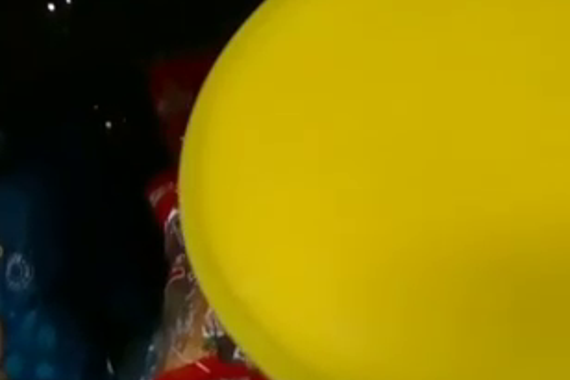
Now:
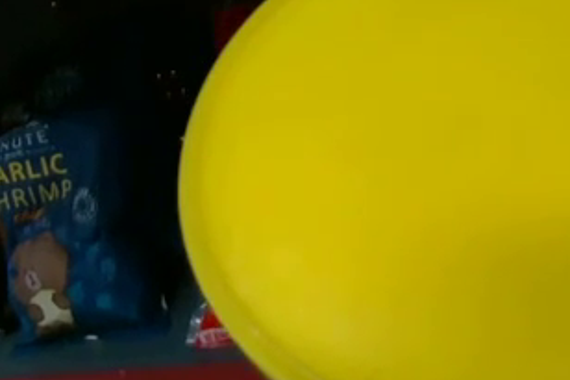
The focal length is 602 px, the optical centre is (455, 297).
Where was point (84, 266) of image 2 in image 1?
[20, 335]
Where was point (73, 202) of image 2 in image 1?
[5, 270]
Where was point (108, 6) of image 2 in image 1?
[34, 63]
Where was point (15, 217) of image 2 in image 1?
out of view
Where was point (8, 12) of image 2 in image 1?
out of view
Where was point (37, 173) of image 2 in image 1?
out of view
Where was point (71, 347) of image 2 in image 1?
out of view
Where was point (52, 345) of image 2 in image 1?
out of view
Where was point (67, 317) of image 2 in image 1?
out of view
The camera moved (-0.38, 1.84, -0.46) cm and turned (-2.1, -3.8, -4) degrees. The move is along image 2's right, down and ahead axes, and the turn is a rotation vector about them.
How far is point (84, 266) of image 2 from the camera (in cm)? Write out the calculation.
Match in image 1: (20, 335)
Lens distortion: too large to triangulate
Depth: about 59.1 cm
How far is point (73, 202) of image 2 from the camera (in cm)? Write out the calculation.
Match in image 1: (5, 270)
Lens distortion: too large to triangulate
Depth: about 60.5 cm
